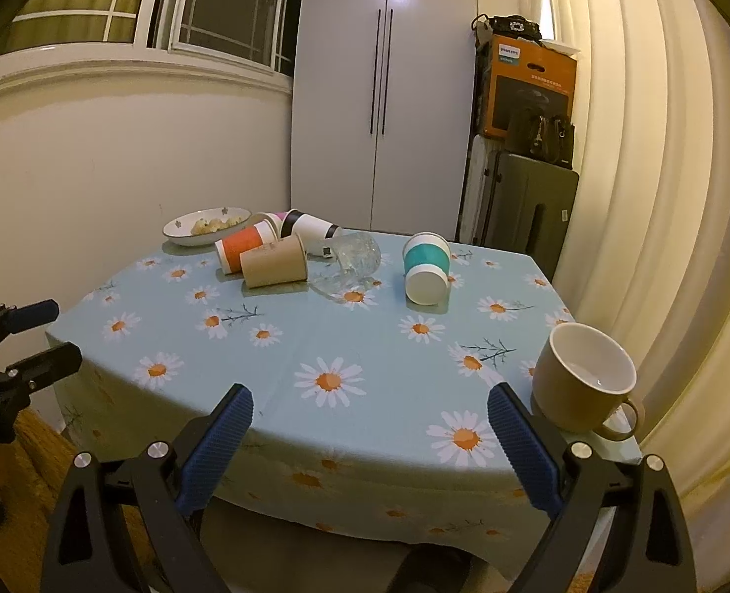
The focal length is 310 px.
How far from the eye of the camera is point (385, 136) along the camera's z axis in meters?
1.51

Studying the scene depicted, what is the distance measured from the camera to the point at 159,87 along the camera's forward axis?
0.61 m

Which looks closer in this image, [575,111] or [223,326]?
[223,326]

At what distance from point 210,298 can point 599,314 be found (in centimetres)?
121.1

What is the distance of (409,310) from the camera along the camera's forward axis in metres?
0.39

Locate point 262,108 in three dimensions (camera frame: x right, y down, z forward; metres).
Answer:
(-0.515, -0.952, 1.260)

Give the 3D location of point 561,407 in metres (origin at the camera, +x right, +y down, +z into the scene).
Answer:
(0.167, 0.093, 0.206)

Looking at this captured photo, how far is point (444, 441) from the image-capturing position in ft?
0.72

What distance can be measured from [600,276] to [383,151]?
125.9cm

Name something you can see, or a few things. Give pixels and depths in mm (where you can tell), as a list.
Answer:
- tan mug (585,378)
- brown paper cup (274,267): 398 mm
- orange cup (241,247): 427 mm
- daisy tablecloth (372,333): 344 mm
- clear glass (352,264)
- teal cup (425,269): 375 mm

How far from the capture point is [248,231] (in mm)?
442

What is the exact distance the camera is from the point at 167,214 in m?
0.84

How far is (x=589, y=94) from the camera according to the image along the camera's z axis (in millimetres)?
806

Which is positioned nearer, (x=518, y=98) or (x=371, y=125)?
(x=518, y=98)

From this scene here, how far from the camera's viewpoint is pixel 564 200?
102.4cm

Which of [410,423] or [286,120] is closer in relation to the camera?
[410,423]

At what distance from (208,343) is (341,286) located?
7.83 inches

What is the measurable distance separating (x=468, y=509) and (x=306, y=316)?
0.913 ft
